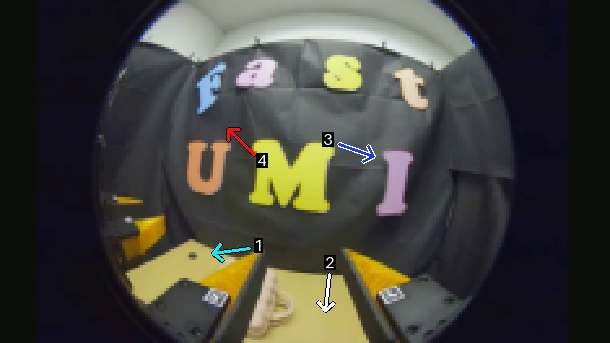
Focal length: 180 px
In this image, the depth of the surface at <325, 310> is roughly 20 inches.
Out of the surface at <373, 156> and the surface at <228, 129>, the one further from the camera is the surface at <228, 129>.
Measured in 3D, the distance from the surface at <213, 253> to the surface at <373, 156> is 39 inches.
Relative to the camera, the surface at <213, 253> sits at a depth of 31 inches.
